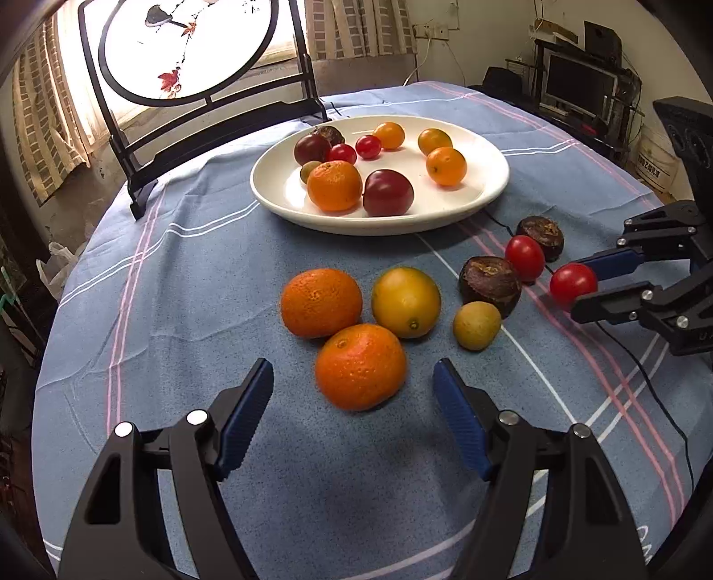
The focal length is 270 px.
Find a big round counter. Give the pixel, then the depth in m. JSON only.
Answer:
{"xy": [187, 277], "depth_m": 0.203}

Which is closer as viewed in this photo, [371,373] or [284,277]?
[371,373]

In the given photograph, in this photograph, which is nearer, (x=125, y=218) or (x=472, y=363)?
(x=472, y=363)

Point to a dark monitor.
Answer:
(579,84)

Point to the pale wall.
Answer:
(490, 31)

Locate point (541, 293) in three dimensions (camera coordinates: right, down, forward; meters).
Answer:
(0.130, 0.000, 0.157)

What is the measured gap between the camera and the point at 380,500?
0.10 meters

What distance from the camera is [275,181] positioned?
0.842ft

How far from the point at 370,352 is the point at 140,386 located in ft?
0.54

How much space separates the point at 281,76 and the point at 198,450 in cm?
121.3

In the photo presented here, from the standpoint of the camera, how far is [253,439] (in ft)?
0.40

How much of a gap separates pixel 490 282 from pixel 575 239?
134 mm

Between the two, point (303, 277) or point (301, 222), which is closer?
point (303, 277)

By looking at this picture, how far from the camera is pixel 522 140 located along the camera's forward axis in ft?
1.08

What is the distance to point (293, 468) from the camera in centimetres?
11.1

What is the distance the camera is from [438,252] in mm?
193

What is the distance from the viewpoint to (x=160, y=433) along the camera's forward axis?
0.07 meters

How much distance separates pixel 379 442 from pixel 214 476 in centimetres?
8.1

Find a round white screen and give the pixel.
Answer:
(187,45)

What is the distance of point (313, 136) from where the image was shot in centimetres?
26.2

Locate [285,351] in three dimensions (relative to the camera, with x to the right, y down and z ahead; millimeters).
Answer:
(-39, 33, 153)
